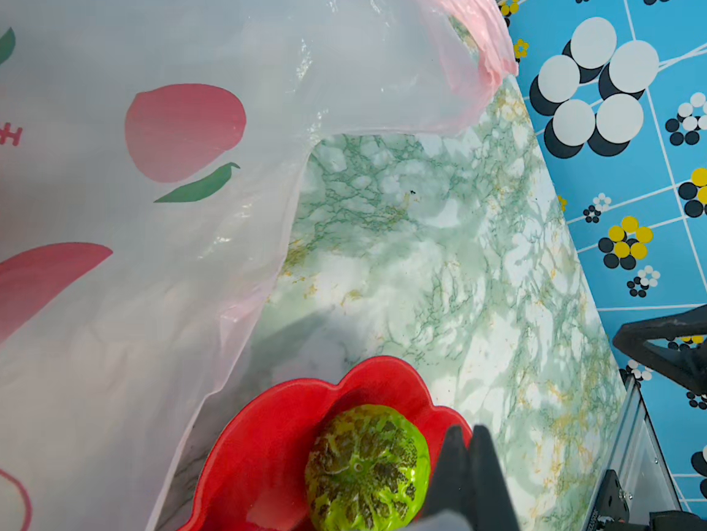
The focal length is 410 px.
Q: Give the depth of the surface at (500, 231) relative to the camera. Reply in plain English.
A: Roughly 517 mm.
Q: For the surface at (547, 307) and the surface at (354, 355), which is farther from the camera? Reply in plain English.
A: That's the surface at (547, 307).
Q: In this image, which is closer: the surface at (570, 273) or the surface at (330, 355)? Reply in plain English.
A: Going with the surface at (330, 355).
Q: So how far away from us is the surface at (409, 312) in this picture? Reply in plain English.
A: Around 392 mm.
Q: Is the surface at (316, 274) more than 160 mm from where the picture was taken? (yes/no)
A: Yes
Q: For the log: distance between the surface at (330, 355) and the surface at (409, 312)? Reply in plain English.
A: Approximately 92 mm.
